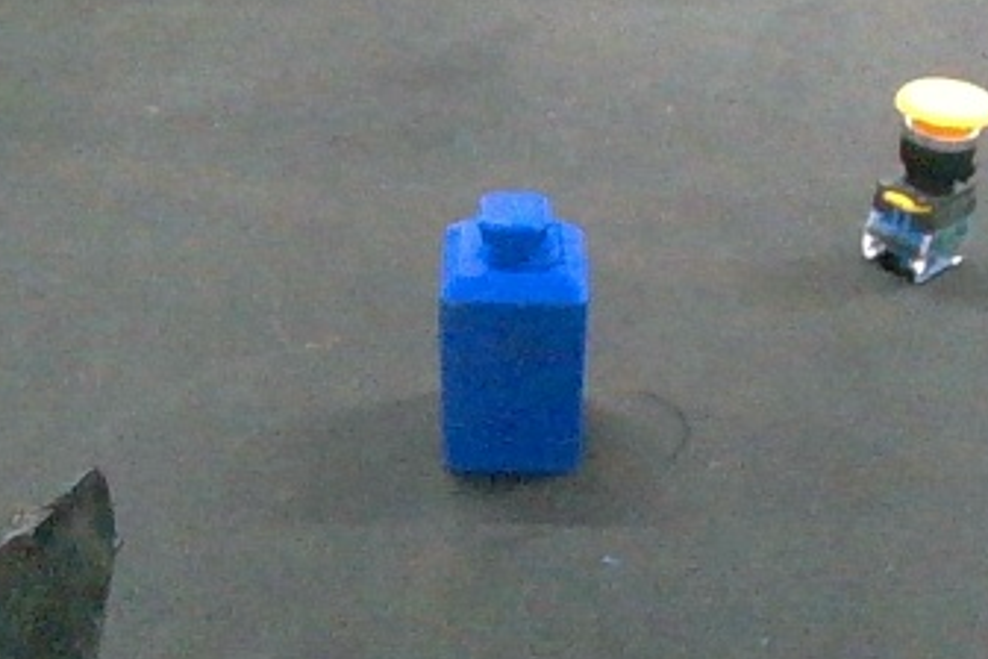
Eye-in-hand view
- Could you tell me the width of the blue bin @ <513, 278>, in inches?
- Something like 2 inches.
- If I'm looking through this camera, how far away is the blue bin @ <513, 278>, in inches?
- Somewhere near 14 inches.
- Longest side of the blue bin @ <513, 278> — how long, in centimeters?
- I'd put the blue bin @ <513, 278> at 9 centimeters.
